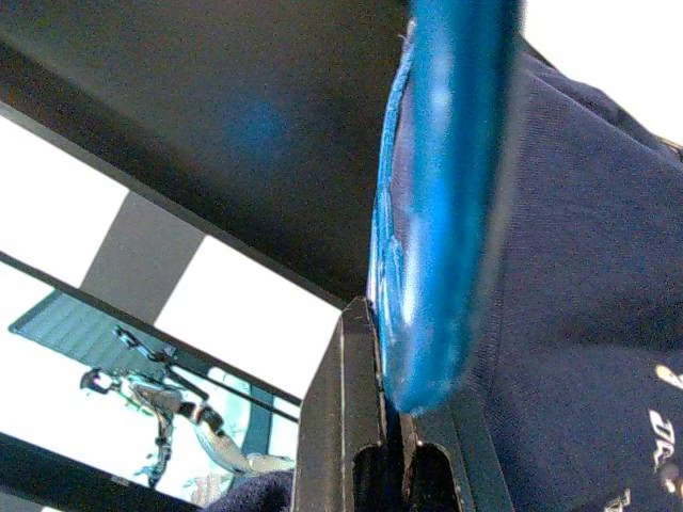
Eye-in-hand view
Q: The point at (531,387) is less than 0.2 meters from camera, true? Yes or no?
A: yes
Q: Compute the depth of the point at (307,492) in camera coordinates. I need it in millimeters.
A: ~62 millimeters
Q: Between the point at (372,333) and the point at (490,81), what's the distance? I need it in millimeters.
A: ~47 millimeters
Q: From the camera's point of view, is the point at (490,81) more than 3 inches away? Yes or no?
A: no
